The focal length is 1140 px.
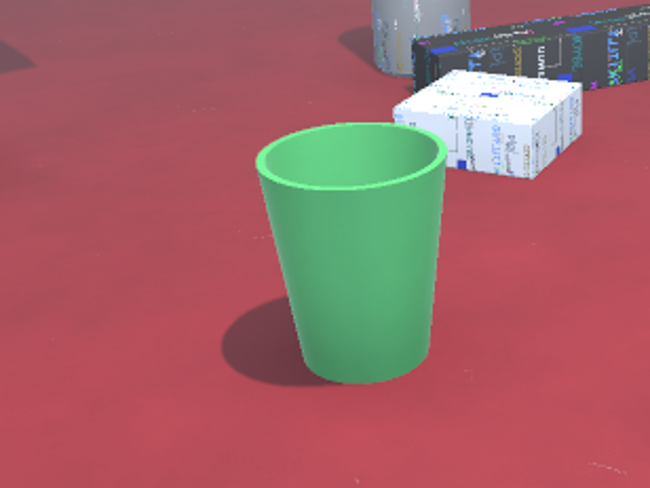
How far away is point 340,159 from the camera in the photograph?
435mm

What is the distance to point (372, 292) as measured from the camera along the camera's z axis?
395 millimetres

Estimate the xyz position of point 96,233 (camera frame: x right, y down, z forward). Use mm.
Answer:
(-107, -6, 558)

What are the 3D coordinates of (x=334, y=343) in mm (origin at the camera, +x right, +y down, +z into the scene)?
(4, 35, 408)

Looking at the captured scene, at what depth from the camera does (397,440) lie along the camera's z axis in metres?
0.382

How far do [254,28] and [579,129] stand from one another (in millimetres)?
356

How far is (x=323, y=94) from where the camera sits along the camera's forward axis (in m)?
0.731

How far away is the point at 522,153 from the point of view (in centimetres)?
57.0

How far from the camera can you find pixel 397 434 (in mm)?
385

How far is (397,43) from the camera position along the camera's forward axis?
2.423 feet

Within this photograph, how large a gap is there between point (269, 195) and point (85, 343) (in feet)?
0.372

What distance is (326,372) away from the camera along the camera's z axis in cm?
41.9
